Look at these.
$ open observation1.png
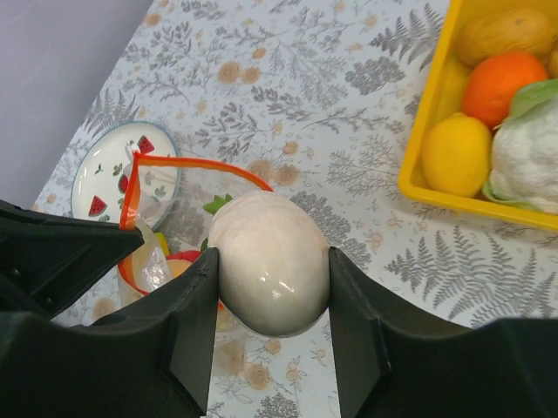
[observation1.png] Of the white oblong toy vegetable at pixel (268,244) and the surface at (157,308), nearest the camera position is the surface at (157,308).
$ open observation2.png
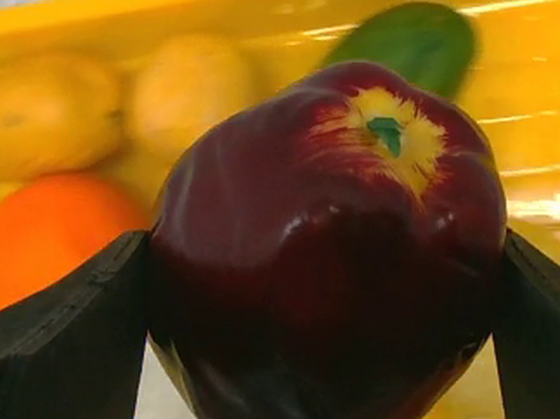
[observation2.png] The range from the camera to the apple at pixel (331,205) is 10.5 cm.
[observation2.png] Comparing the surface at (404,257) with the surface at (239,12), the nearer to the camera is the surface at (404,257).
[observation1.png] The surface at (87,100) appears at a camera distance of 64.5 cm.
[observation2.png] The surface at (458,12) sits 28.1 cm from the camera.
